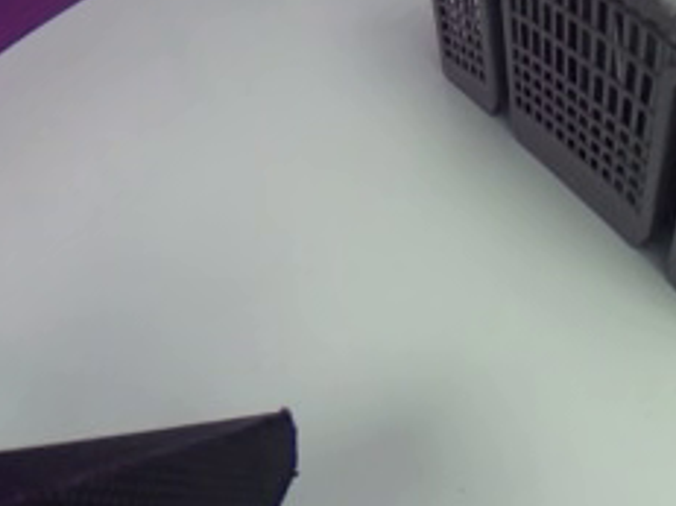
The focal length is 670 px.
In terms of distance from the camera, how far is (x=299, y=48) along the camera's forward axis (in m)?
0.38

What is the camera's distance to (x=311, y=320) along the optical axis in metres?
0.26

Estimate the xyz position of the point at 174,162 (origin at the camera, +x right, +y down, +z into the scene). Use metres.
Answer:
(-0.088, -0.047, 0.342)

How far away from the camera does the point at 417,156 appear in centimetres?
30.0

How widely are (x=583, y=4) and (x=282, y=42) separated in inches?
8.99

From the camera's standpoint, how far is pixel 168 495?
0.08 meters

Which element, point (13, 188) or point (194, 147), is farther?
point (13, 188)

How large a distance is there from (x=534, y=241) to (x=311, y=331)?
0.313 feet

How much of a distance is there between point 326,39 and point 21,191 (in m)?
0.20

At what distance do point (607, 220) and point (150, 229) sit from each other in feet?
0.69

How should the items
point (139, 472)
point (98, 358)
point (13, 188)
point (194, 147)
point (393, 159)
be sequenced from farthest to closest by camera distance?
point (13, 188), point (194, 147), point (393, 159), point (98, 358), point (139, 472)

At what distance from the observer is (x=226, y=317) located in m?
0.27

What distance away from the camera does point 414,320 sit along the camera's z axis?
251 millimetres

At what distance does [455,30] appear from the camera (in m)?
0.28

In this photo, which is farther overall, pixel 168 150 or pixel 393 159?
pixel 168 150

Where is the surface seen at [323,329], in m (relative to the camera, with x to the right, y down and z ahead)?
(-0.006, 0.029, 0.259)

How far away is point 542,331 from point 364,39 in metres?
0.21

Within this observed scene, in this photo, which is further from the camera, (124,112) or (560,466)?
(124,112)

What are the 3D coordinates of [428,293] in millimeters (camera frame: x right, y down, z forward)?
(35, 16, 256)

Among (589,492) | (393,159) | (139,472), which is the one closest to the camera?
(139,472)

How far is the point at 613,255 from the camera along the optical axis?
0.24 metres

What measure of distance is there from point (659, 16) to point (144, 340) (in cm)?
23.2

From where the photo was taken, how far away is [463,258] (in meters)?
0.26
